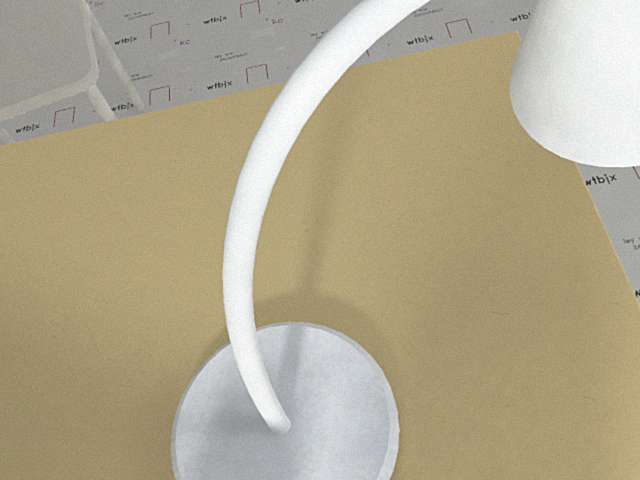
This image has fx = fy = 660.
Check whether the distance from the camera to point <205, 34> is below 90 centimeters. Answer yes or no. No
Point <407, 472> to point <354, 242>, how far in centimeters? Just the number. 17.5
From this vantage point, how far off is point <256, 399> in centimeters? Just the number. 36.8
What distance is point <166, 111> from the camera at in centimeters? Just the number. 62.2
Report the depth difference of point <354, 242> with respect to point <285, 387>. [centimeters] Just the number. 7.2
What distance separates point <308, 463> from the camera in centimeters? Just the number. 40.9
